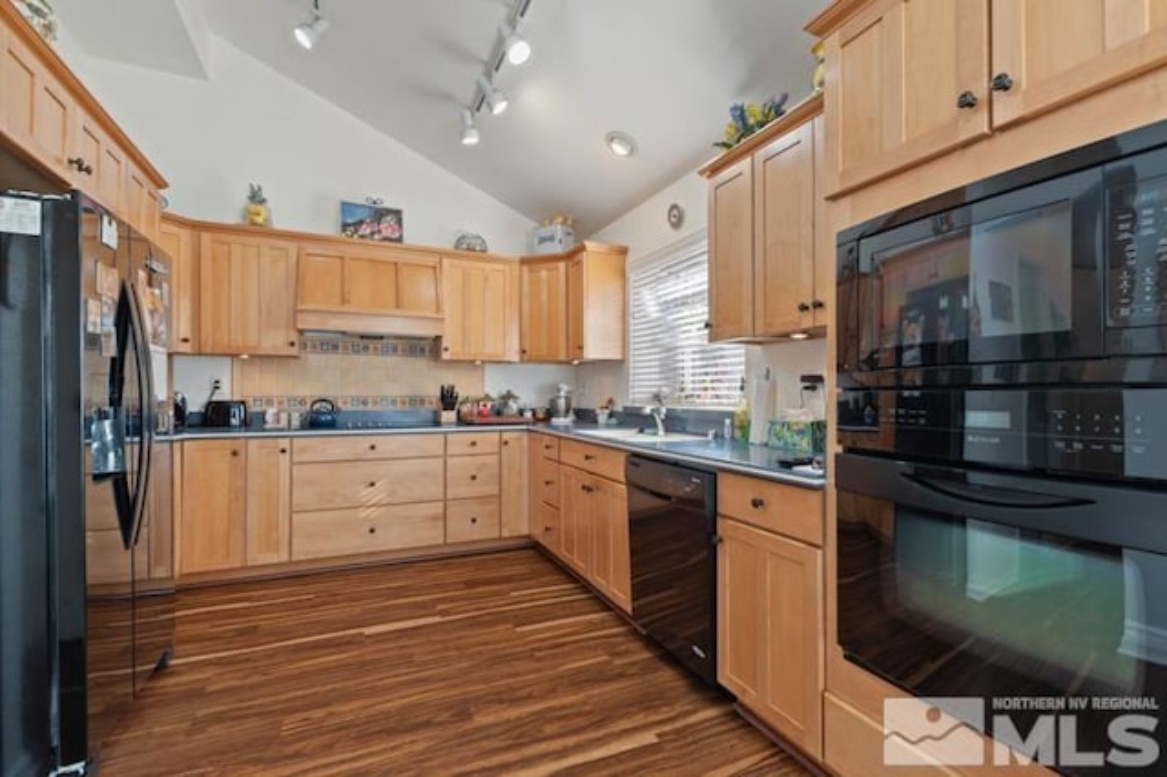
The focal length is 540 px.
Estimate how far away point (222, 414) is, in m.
3.646
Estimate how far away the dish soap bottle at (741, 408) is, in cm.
279.9
